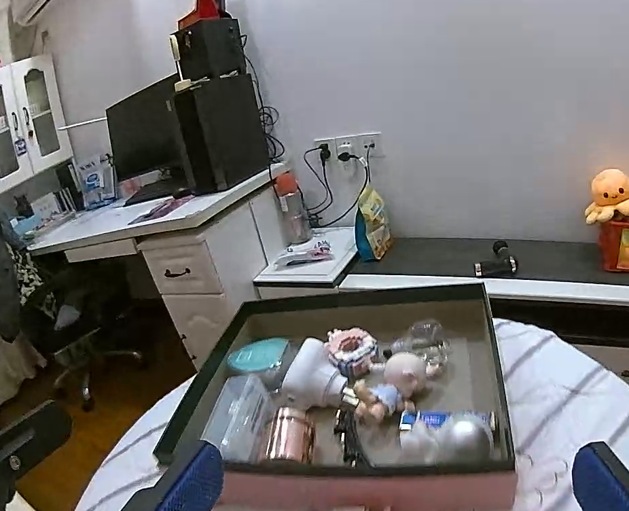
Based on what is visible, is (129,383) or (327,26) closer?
(327,26)

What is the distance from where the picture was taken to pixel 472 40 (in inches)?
43.76

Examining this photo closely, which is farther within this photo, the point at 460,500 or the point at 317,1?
the point at 317,1

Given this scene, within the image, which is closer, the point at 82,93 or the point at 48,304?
the point at 48,304

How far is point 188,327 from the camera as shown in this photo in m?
1.409

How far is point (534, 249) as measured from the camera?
1.213 meters

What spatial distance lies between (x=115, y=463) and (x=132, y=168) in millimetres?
1619

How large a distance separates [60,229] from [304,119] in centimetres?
137.4

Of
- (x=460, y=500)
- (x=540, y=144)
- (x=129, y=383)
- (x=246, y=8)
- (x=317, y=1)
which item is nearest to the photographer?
(x=460, y=500)

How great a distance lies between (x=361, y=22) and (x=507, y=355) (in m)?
1.233

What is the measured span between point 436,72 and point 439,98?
3.45 inches

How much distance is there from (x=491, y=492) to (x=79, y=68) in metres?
2.523

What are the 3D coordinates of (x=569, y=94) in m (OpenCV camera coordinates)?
(0.732, -0.530, 1.038)

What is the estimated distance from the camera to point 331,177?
1521 millimetres

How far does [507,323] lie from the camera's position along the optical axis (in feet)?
1.410

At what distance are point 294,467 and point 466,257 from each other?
111.3cm

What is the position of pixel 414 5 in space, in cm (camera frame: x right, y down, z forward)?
(26.9, -81.0, 114.1)

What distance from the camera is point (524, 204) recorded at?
4.097 ft

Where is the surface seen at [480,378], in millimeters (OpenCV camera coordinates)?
(154, 114, 358)

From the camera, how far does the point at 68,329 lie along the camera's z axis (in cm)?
162.7

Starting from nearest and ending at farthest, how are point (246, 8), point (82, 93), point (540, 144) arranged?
point (540, 144) < point (246, 8) < point (82, 93)

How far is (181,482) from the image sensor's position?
0.282 ft

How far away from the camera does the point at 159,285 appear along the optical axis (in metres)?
1.360
